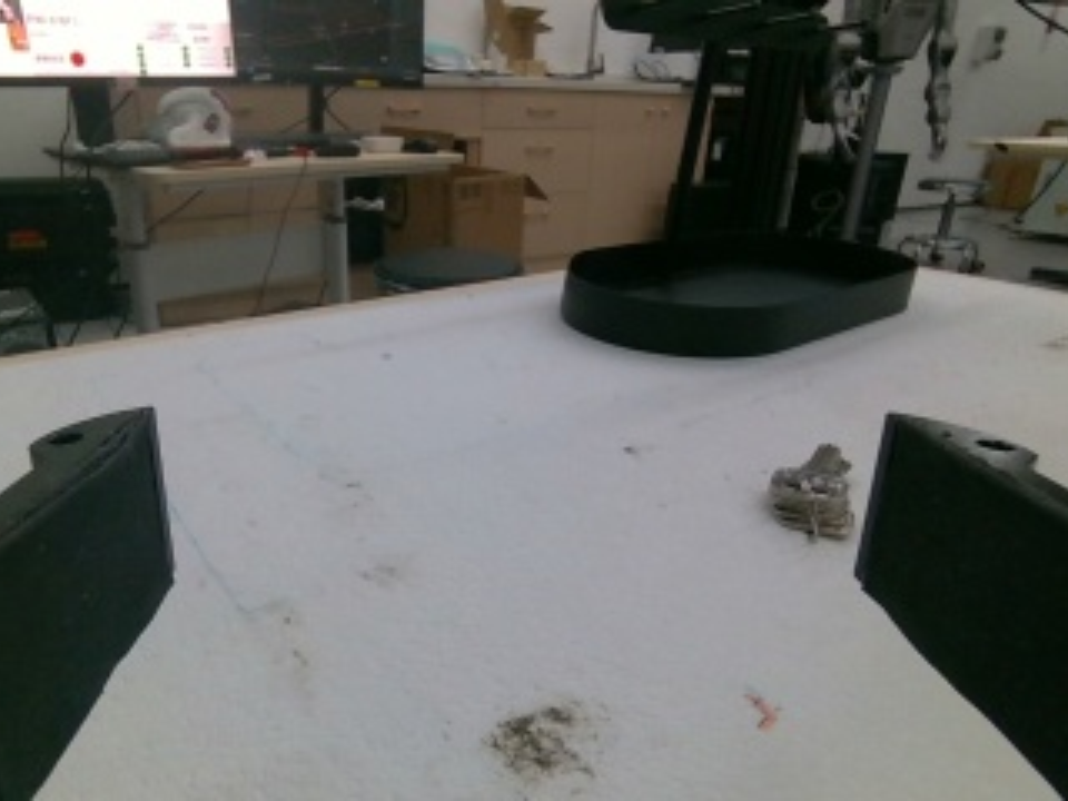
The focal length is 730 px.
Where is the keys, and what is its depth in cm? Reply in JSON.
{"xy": [806, 495], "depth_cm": 25.3}
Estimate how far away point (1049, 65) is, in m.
3.534
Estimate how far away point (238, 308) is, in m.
2.061
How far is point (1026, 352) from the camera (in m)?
0.429
